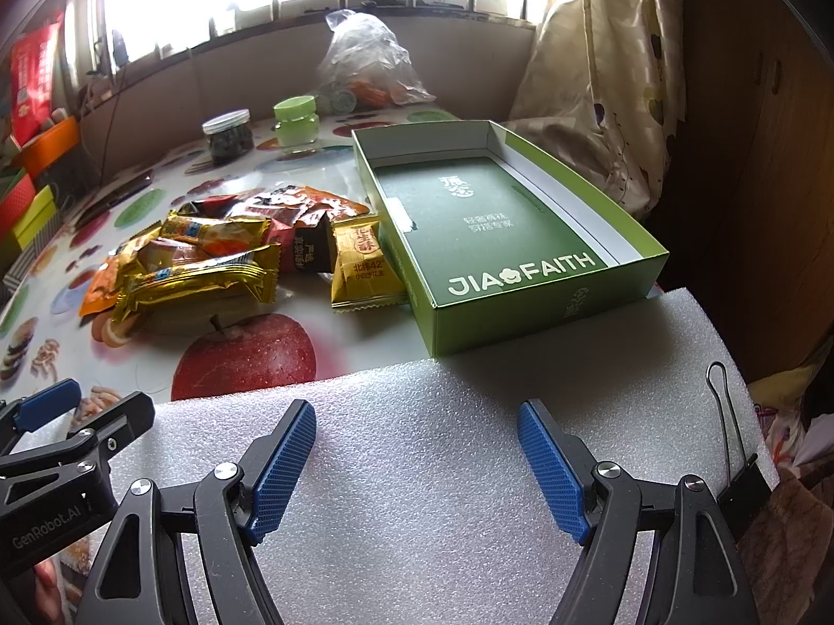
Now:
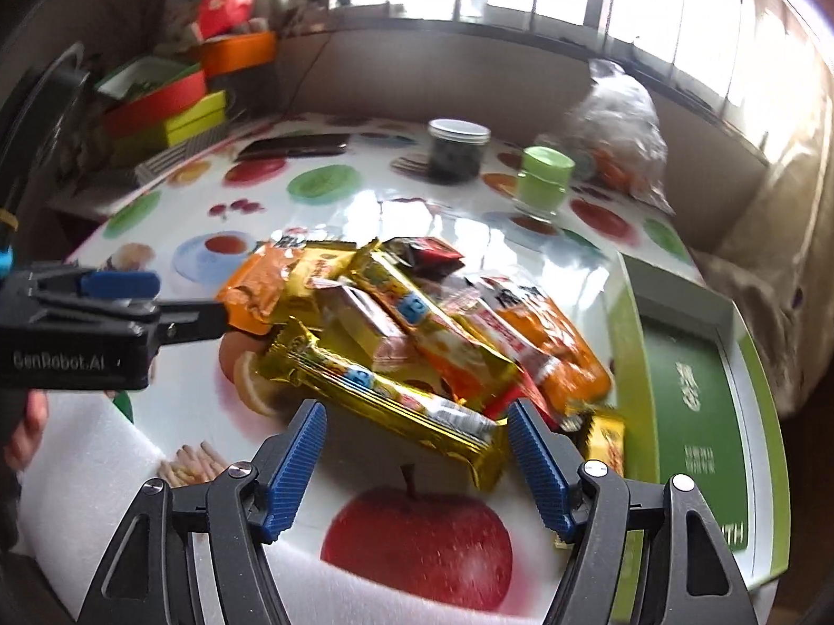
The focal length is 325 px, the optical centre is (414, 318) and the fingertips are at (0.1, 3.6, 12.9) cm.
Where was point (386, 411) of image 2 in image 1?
[181, 280]
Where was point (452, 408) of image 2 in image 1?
[221, 259]
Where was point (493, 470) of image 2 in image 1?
[269, 284]
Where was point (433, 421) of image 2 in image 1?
[208, 269]
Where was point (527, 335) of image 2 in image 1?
[281, 206]
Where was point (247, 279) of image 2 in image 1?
[99, 283]
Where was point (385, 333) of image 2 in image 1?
[177, 246]
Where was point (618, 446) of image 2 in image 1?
[365, 229]
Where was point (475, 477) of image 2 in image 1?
[255, 294]
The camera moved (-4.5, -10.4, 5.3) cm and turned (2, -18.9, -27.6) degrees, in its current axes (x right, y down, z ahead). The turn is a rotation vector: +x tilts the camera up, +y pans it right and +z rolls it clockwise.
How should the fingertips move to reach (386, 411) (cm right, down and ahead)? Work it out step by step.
In image 1: (181, 280)
Lens distortion: too large to triangulate
Depth ~ 13.4 cm
Right of the camera = (x - centre x) * depth / focal length = (386 - 414) * 13.4 / 325 = -1.2 cm
Down from the camera = (y - centre y) * depth / focal length = (411 - 318) * 13.4 / 325 = 3.8 cm
From the fingertips = (right, down, depth) - fingertips = (-1.2, 3.8, 13.4) - (0.1, 3.6, 12.9) = (-1.3, 0.2, 0.5) cm
Between the fingers? yes
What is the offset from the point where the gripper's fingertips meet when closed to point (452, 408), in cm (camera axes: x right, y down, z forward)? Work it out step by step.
In image 1: (221, 259)
Lens distortion: too large to triangulate
Depth ~ 13.8 cm
Right of the camera = (x - centre x) * depth / focal length = (452 - 414) * 13.8 / 325 = 1.6 cm
Down from the camera = (y - centre y) * depth / focal length = (408 - 318) * 13.8 / 325 = 3.8 cm
From the fingertips = (right, down, depth) - fingertips = (1.6, 3.8, 13.8) - (0.1, 3.6, 12.9) = (1.5, 0.2, 0.9) cm
Between the fingers? maybe
